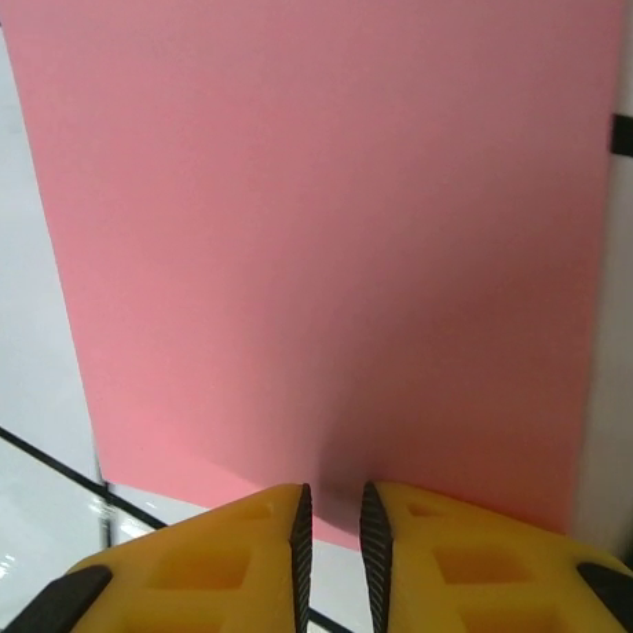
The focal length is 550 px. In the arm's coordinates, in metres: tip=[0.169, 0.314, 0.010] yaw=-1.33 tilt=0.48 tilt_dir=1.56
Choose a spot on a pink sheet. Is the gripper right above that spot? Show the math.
Pink sheet: at (322, 186)
Spot straight below the gripper: (346, 502)
Gap right in the image ≈ -0.002 m
Gap up in the image ≈ 0.054 m
Image right, in the arm's axes = (cos(yaw), sin(yaw)) = (cos(-1.33), sin(-1.33)) = (0.238, -0.971)
Image up, in the arm's axes = (-sin(yaw), cos(yaw)) = (0.971, 0.238)
Move = gap right · image right + gap up · image up = -0.002 · (0.238, -0.971) + 0.054 · (0.971, 0.238) = (0.052, 0.015) m
Goal = tip + move = (0.169, 0.314) + (0.052, 0.015) = (0.221, 0.329) m
Length of the move = √(0.052² + 0.015²) = 0.054 m
Lined up (within 0.02 m)? 0.054 ≥ 0.02, so no
